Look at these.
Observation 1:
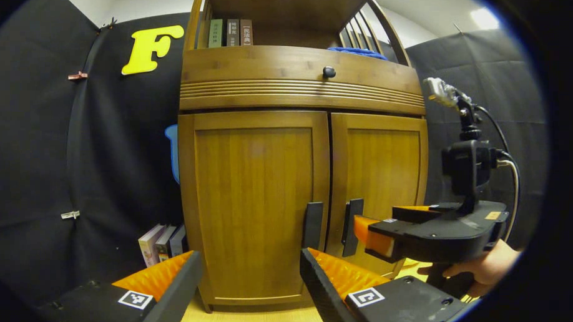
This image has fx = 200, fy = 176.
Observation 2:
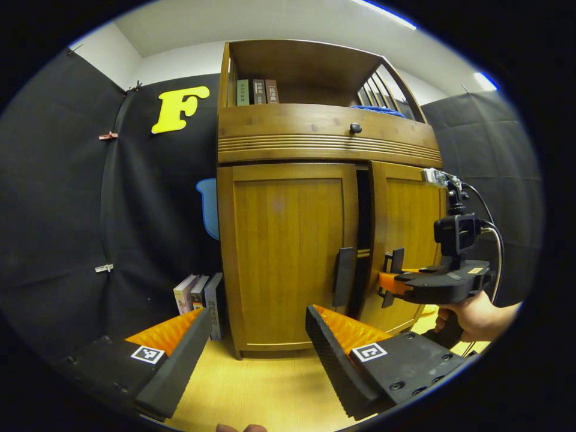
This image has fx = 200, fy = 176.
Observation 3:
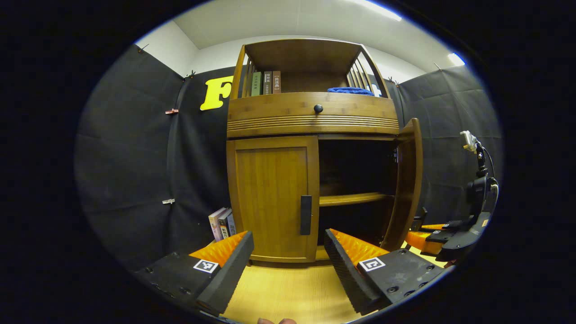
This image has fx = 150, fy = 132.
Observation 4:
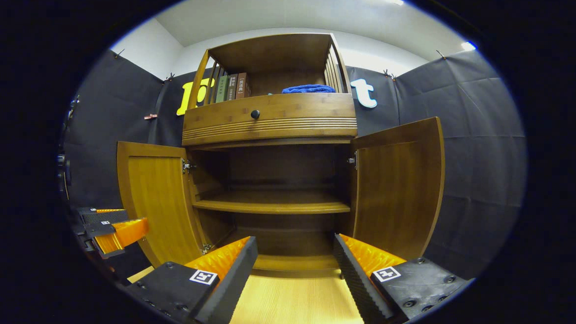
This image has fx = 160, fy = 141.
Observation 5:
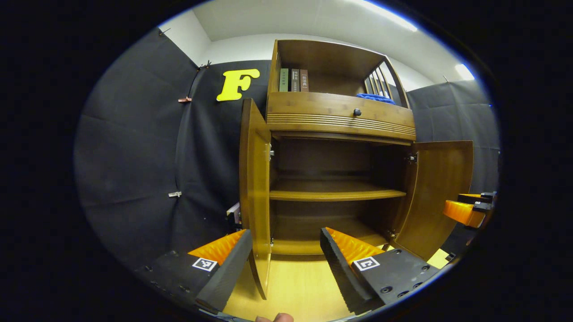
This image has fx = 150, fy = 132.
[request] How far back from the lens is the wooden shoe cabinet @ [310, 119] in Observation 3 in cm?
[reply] ~39.1 cm
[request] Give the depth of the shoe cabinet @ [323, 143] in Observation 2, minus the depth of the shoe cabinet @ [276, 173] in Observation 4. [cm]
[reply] -46.2 cm
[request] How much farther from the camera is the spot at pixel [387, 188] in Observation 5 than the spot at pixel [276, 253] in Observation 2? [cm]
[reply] 13.5 cm
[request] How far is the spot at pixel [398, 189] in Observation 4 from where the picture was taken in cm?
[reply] ~22.8 cm
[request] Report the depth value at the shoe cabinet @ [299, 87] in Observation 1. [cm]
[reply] ~35.2 cm
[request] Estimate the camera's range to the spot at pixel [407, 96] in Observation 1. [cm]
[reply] ~38.9 cm
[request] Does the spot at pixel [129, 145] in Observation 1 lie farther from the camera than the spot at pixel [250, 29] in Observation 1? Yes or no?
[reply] yes
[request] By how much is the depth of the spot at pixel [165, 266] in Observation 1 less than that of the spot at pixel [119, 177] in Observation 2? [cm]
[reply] 53.5 cm
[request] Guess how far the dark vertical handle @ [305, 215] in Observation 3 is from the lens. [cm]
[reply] ~38.0 cm
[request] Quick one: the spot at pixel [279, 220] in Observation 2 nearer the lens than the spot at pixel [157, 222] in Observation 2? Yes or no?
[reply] yes
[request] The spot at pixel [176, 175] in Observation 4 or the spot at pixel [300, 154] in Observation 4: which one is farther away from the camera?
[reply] the spot at pixel [300, 154] in Observation 4
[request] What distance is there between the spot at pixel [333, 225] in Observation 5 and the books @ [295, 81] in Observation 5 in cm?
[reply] ~89.1 cm
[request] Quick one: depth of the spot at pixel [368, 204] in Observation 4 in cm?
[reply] ~34.4 cm
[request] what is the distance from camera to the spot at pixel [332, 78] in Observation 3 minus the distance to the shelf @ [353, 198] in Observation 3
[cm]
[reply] ~31.7 cm
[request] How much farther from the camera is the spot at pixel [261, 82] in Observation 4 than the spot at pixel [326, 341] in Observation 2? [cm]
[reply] 74.7 cm
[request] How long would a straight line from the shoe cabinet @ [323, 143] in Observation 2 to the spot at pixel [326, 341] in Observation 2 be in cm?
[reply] ~36.8 cm
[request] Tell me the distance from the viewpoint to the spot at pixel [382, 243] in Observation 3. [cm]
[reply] ~37.0 cm
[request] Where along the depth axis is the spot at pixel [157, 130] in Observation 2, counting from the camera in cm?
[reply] ~67.5 cm
